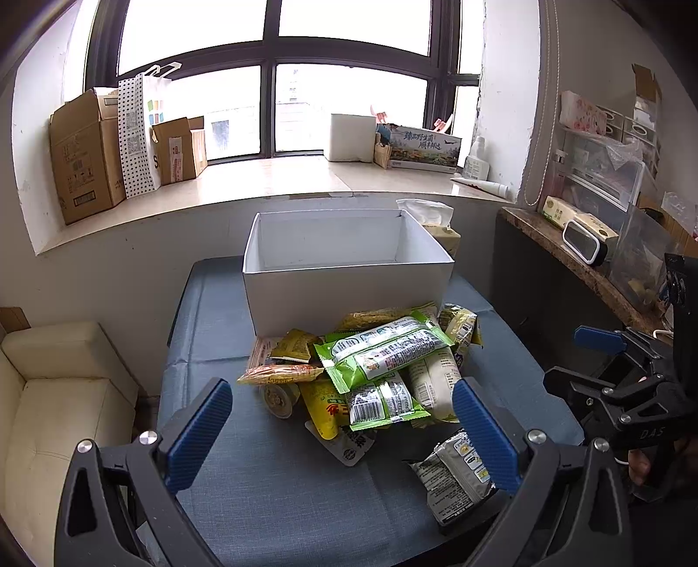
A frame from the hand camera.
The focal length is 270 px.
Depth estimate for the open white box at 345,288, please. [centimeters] 34.5 centimeters.
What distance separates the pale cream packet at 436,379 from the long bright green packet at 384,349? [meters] approx 0.069 meters
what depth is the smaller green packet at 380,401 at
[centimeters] It's about 25.0 centimeters away.
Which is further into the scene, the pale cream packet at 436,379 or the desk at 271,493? The pale cream packet is the farther one.
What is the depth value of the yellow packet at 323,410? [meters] Maybe 0.258 meters.
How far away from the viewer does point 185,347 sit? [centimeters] Somewhere near 35.5 centimeters.
